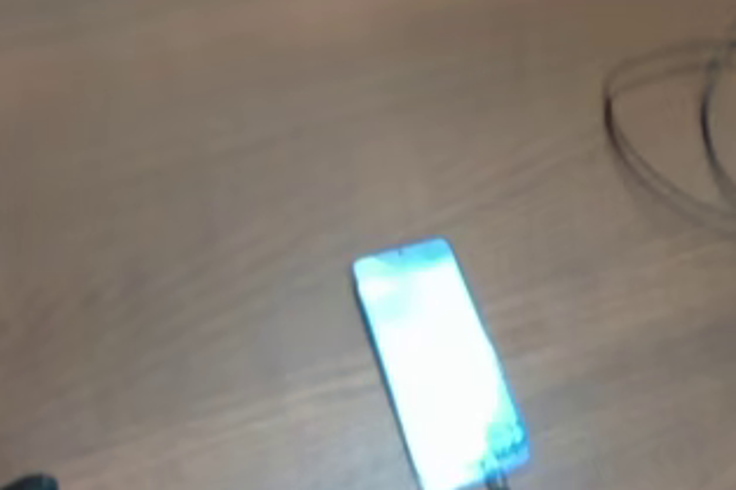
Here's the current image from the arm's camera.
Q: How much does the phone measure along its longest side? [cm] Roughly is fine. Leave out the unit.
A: 17
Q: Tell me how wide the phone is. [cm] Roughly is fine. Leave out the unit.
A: 7
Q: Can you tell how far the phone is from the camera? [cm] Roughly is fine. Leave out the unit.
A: 51
